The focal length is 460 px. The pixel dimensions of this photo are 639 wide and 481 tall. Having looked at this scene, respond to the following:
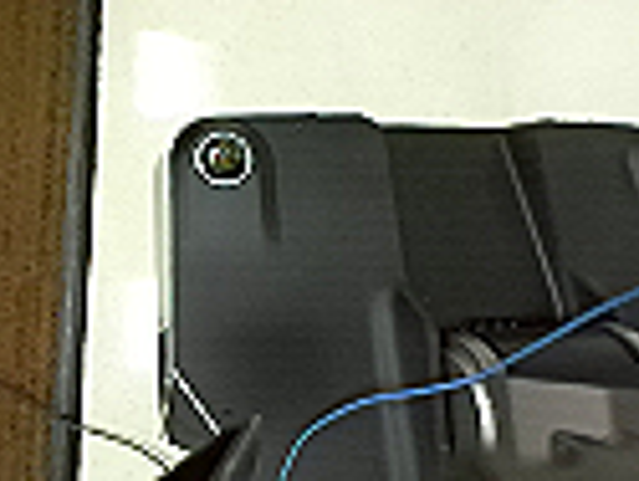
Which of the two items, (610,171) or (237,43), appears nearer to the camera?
(610,171)

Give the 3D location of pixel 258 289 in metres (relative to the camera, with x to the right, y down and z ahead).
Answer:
(-0.056, 0.044, 0.422)

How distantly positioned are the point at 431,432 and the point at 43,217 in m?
0.590

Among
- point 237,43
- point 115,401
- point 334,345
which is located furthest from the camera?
point 237,43

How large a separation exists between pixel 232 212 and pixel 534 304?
33.9 centimetres

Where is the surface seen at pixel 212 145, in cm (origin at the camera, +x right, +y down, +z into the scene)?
(-10.1, -8.9, 43.8)

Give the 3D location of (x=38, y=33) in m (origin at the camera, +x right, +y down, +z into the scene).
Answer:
(-0.423, -0.312, 0.699)

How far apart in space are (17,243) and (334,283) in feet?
1.598

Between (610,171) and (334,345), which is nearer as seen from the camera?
(334,345)

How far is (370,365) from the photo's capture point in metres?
0.409

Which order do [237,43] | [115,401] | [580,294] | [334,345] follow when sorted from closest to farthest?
[334,345] → [580,294] → [115,401] → [237,43]

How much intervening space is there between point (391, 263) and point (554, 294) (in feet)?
0.686

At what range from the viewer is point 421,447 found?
38.4cm

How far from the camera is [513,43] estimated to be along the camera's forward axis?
0.915 metres

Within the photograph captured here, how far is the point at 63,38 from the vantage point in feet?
2.315

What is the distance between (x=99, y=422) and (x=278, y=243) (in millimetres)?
412

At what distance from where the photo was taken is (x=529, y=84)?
90.5 centimetres

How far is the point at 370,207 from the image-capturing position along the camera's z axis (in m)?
0.454

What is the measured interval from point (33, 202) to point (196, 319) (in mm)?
410

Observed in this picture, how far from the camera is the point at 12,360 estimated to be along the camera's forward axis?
624 mm

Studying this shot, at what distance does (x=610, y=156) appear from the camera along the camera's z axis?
0.567 m

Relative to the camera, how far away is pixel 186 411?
38.8cm
